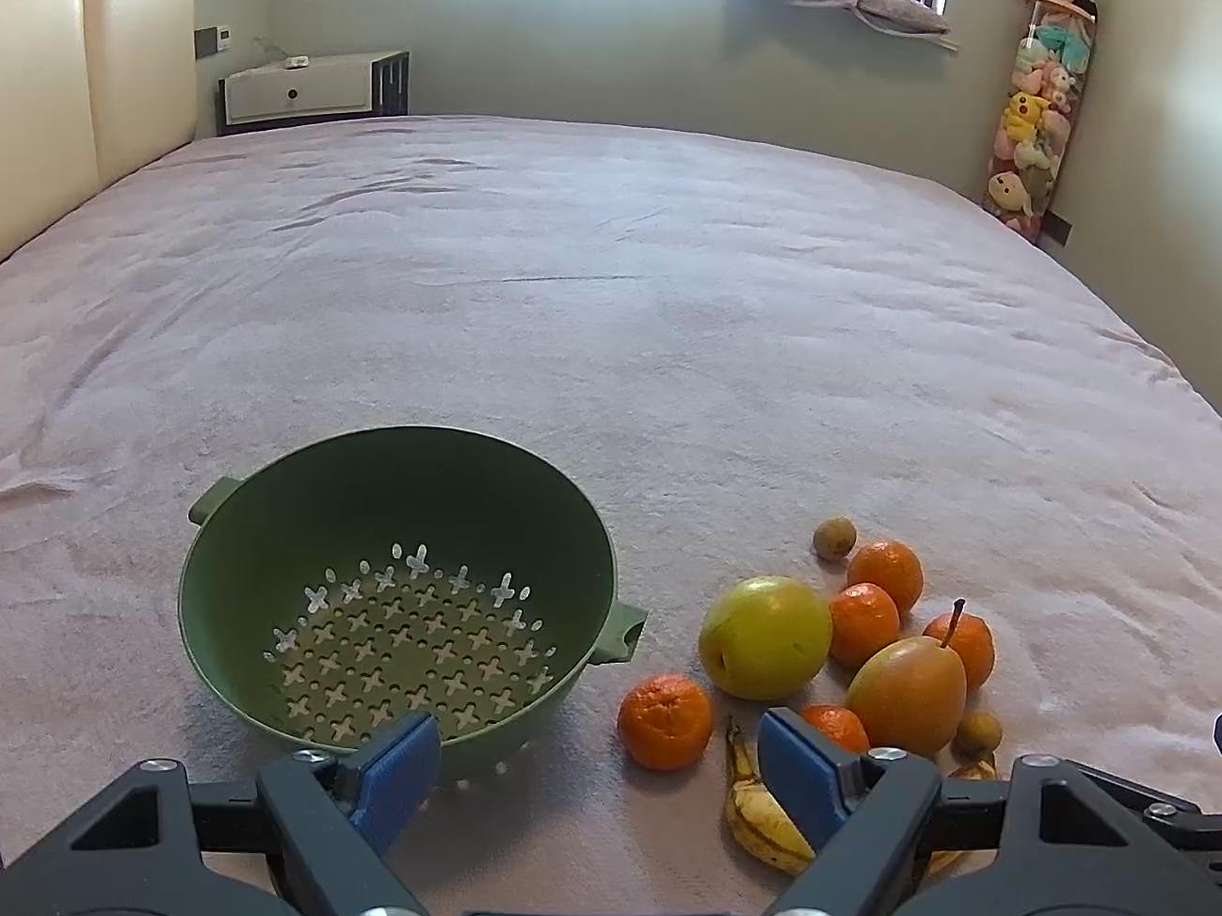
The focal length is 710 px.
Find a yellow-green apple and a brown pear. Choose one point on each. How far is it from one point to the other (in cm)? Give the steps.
Yellow-green apple: pixel (766, 624), depth ≈ 32.7 cm
Brown pear: pixel (910, 695), depth ≈ 30.7 cm
Difference in the image plane ≈ 7.7 cm
Depth difference = 32.7 - 30.7 = 2.0 cm
Total distance = √(difference in the image plane² + depth difference²) = √(7.7² + 2.0²) = 8.0 cm
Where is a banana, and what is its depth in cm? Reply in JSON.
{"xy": [760, 822], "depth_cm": 27.7}
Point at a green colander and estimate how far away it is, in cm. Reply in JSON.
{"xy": [397, 586], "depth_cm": 38.2}
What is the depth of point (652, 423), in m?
0.52
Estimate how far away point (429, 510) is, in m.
0.38
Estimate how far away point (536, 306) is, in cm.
64.5
